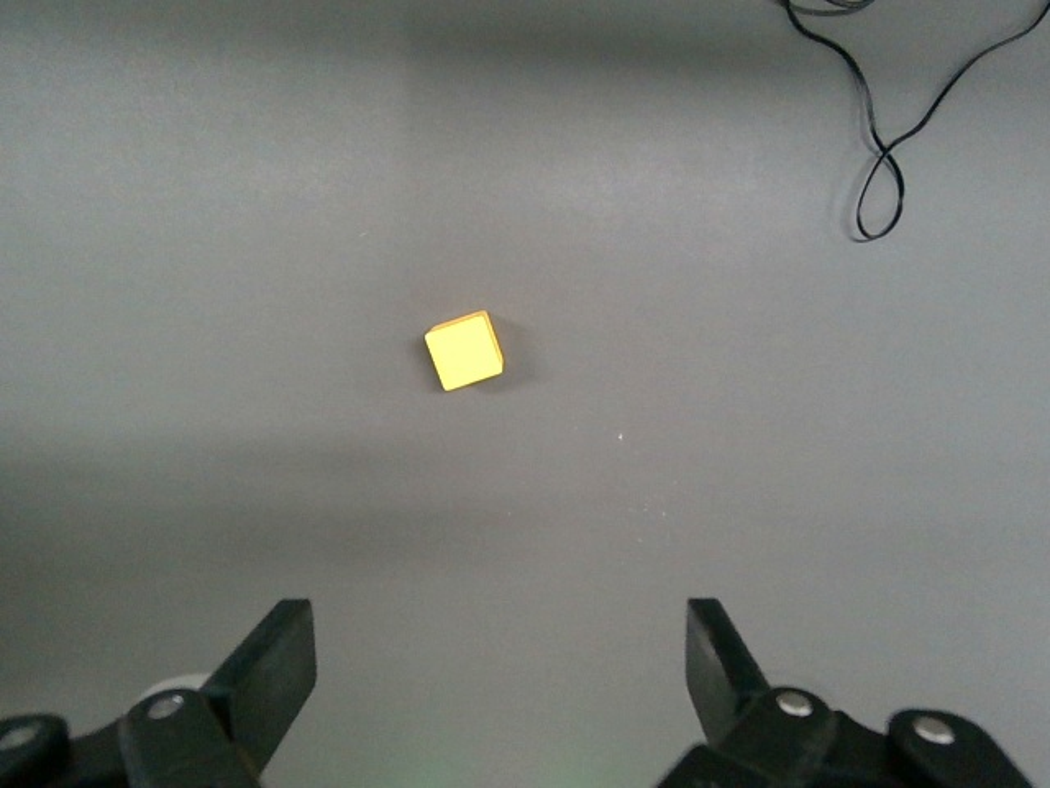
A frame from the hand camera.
Question: Verify: width of the block at pixel 465,345 > 42 mm?
Answer: yep

